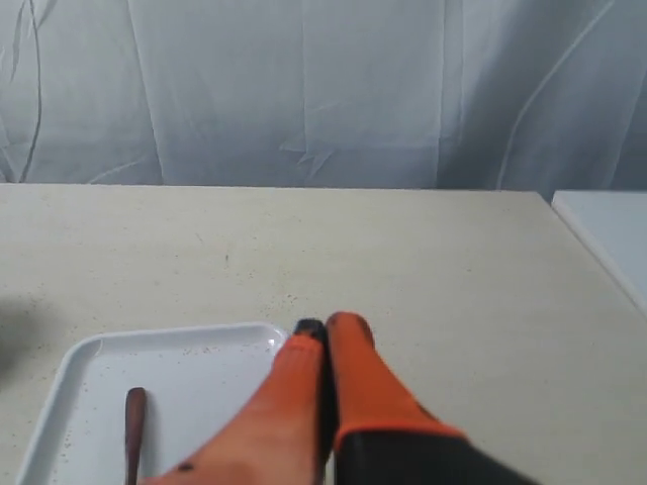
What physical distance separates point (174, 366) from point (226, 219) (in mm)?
250

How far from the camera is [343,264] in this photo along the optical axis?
581 mm

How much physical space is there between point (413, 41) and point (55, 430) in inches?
25.68

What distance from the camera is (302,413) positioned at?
78mm

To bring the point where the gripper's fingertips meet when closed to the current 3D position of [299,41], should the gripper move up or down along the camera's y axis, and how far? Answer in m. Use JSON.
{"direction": "up", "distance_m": 0.298}

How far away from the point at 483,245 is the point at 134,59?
0.56 metres

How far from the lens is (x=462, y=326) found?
19.74 inches

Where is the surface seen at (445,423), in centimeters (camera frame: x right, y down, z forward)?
(9.9, 16.4, 40.5)

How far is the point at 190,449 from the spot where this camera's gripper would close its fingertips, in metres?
0.31

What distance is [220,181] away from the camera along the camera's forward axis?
0.85 meters

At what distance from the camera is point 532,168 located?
2.815 ft

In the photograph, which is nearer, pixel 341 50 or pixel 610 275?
pixel 610 275

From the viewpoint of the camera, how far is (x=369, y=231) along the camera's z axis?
2.116ft

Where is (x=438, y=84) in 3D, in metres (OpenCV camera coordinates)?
(0.180, -0.213, 0.776)

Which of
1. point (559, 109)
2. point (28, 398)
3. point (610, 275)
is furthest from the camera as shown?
point (559, 109)

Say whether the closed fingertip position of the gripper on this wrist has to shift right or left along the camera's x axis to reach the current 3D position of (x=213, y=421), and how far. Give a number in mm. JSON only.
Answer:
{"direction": "left", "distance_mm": 87}

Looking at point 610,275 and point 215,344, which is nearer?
point 215,344

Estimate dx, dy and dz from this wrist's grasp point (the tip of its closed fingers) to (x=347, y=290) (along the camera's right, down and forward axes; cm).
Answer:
(2.6, 4.1, 42.1)

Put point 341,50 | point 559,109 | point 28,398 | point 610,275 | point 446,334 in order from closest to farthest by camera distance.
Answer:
point 28,398, point 446,334, point 610,275, point 341,50, point 559,109

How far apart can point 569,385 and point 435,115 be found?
1.567ft

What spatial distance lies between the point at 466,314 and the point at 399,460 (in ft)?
1.57

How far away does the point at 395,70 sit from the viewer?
0.76m

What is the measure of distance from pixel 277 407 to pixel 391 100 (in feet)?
2.46

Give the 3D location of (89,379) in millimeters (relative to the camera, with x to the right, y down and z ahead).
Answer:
(-196, 133, 425)

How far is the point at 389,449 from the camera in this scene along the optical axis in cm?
6.7

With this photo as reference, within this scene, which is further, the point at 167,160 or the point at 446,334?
the point at 167,160

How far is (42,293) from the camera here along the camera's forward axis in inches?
20.33
